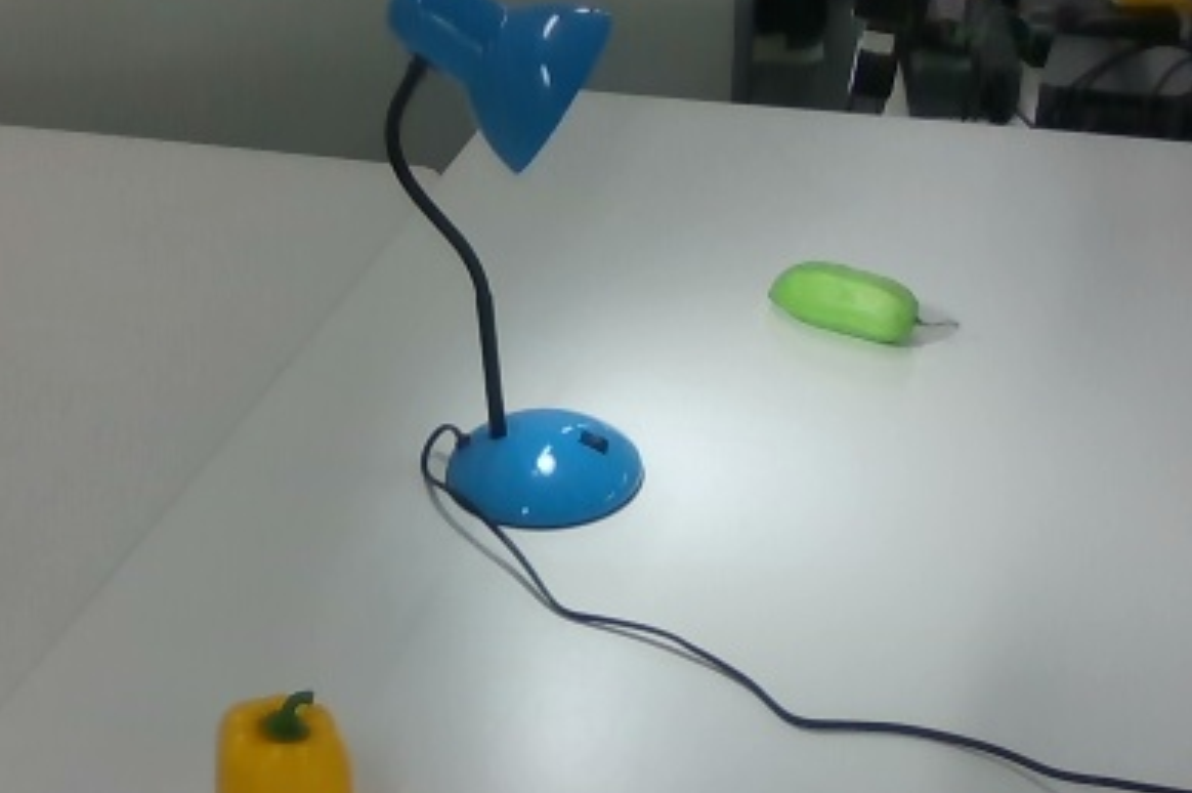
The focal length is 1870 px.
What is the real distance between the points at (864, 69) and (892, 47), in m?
0.02
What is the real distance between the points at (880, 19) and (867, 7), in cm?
0.9
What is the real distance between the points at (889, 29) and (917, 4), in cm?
10.7
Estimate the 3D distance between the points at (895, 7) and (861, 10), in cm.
1.7
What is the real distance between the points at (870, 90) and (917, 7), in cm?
10.0
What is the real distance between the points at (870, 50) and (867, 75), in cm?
1.4
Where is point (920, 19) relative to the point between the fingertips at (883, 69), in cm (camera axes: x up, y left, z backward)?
3.4, -2.5, -2.2
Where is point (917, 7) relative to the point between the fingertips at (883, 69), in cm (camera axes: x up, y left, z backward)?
4.0, -2.3, -1.9
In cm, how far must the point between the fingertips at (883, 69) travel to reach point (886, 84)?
5.1
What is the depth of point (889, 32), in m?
0.97
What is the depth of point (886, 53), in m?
0.98
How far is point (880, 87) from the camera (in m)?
0.99
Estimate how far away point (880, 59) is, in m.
0.98
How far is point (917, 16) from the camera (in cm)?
106.0
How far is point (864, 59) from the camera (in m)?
0.98
